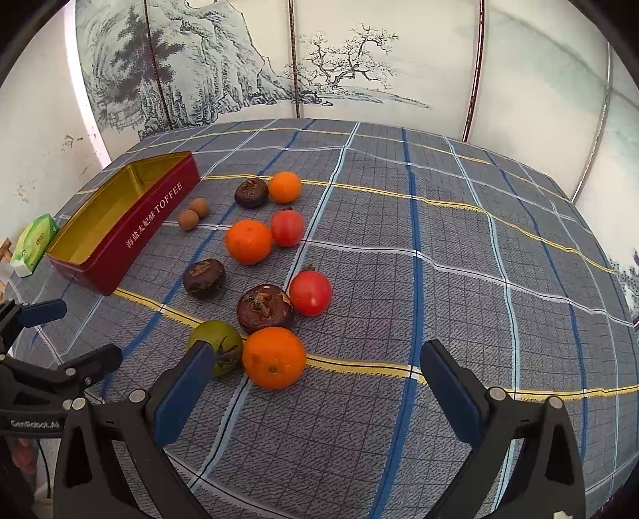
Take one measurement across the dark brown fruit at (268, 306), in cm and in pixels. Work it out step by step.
True size: about 3.8 cm
Endpoints: (236, 311), (291, 304)
Size in the image = sqrt((291 - 236)^2 + (311 - 304)^2) = 55 px
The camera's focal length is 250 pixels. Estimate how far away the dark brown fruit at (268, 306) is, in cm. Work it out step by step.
Depth = focal length * true size / size in the image = 250 * 3.8 / 55 = 17.3 cm
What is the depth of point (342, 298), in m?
0.191
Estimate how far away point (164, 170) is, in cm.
33.5
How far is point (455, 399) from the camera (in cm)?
6.7
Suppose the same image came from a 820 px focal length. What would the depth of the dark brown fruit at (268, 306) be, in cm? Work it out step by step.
Depth = focal length * true size / size in the image = 820 * 3.8 / 55 = 56.7 cm
